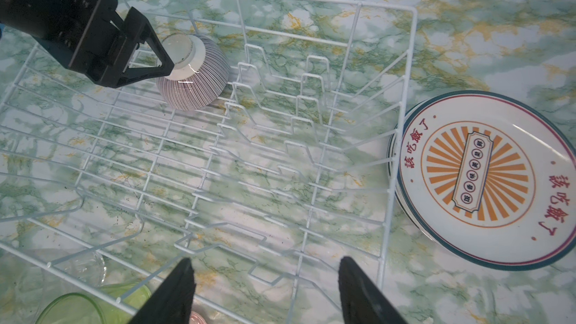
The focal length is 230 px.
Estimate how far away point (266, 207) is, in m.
0.311
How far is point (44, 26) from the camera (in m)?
0.176
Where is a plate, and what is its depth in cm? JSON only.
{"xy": [488, 167], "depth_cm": 25.7}
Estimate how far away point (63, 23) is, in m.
0.183
